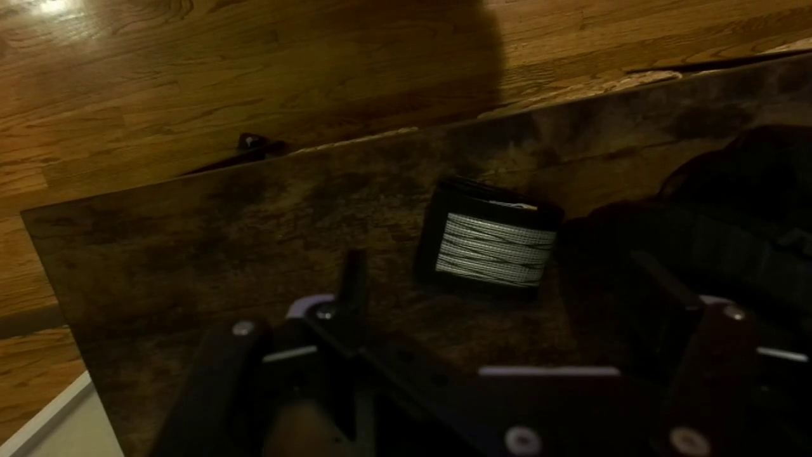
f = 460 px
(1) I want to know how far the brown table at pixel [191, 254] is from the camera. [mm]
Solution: I'd estimate 430 millimetres.
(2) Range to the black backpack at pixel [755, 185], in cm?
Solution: I'd say 34 centimetres.
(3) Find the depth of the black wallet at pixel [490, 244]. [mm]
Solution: Its depth is about 404 millimetres.
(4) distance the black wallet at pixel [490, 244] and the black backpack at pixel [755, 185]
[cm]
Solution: Around 20 centimetres, point to point.
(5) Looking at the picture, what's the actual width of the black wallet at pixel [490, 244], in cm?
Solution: I'd estimate 11 centimetres.
